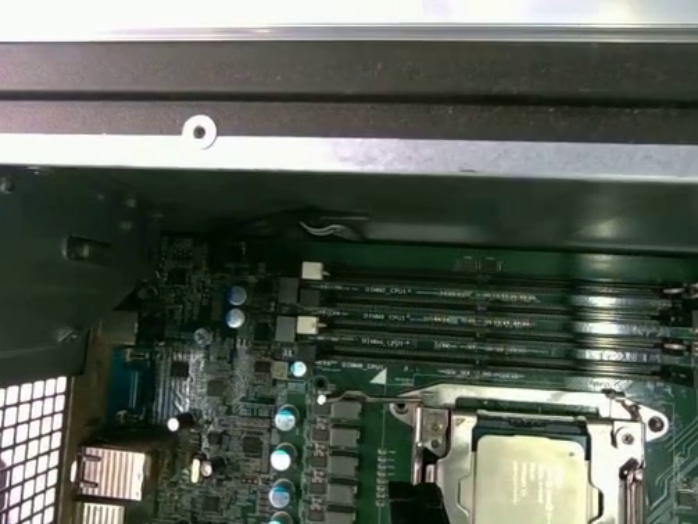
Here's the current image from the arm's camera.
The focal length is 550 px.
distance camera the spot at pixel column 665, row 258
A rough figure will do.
0.21 meters
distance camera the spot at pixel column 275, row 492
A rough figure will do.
0.21 meters
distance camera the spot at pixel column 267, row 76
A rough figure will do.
0.08 meters
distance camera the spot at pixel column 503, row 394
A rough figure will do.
0.21 meters
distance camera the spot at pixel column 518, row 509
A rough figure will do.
0.20 meters
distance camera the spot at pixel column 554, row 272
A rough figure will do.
0.21 meters
